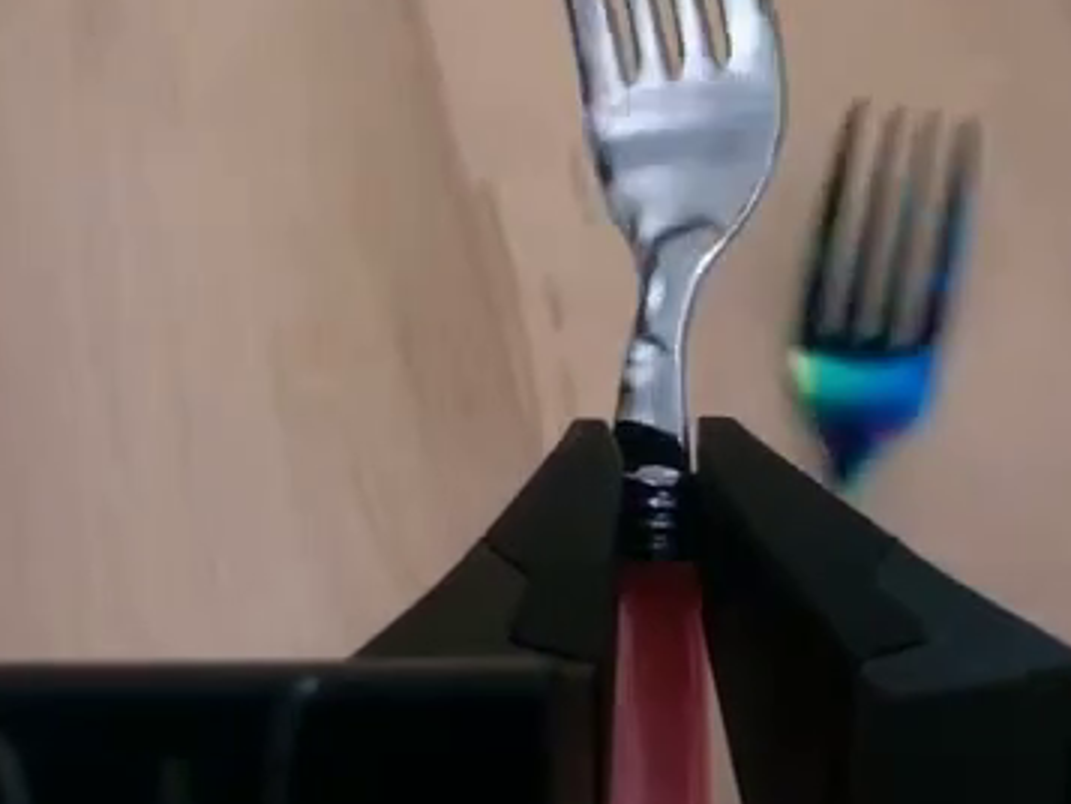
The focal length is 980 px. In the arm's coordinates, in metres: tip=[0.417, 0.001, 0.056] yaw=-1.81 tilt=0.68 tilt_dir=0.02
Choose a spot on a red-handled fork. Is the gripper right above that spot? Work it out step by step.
Red-handled fork: at (658, 106)
Spot straight below the gripper: (669, 456)
Offset right in the picture ≈ 0.000 m
Offset up in the picture ≈ 0.040 m
Picture right, in the arm's axes = (cos(yaw), sin(yaw)) = (cos(-1.81), sin(-1.81)) = (-0.237, -0.972)
Picture up, in the arm's axes = (-sin(yaw), cos(yaw)) = (0.972, -0.237)
Move = offset right × picture right + offset up × picture up = 0.000 × (-0.237, -0.972) + 0.040 × (0.972, -0.237) = (0.039, -0.009) m
Target = tip + move = (0.417, 0.001) + (0.039, -0.009) = (0.456, -0.008) m
Distance to move = √(0.039² + (-0.009)²) = 0.040 m
Lined up (within 0.02 m)? 0.040 ≥ 0.02, so no
